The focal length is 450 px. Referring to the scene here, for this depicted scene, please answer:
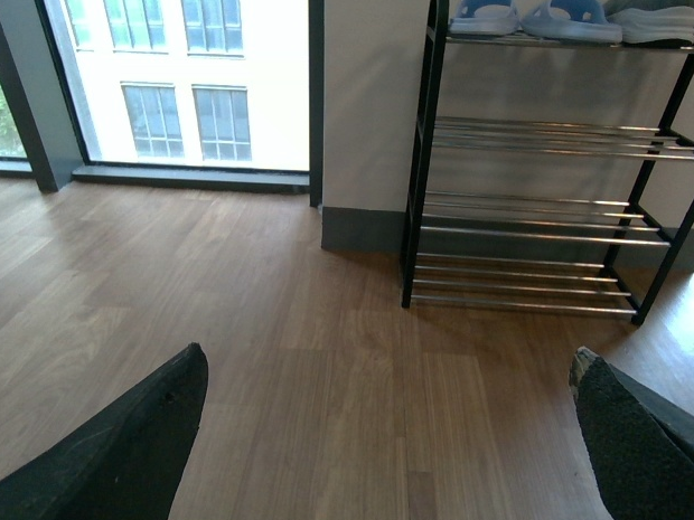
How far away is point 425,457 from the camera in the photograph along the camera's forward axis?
65.7cm

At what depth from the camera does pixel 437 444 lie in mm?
674

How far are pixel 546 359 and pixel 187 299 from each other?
0.740m

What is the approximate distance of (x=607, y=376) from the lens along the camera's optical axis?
0.086m

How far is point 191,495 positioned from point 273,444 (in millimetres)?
131

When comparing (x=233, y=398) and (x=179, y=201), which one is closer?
(x=233, y=398)

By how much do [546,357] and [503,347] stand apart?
0.079m

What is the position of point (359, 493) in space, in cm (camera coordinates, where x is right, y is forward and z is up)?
(1.8, 61.2, -32.4)

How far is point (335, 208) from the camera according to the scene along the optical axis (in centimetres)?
108.2

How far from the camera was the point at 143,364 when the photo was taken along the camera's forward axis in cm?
80.8

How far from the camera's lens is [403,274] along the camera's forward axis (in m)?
1.045

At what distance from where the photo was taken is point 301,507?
59.5 cm

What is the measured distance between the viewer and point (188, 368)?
8.8 cm

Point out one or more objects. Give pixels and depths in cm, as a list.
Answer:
- grey sneaker (655, 19): 67.6 cm

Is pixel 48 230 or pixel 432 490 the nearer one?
pixel 432 490

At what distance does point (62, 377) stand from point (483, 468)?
719 millimetres

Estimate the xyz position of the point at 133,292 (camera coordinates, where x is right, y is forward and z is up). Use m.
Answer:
(-0.476, 0.990, -0.073)

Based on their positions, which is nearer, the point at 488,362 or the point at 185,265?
the point at 488,362
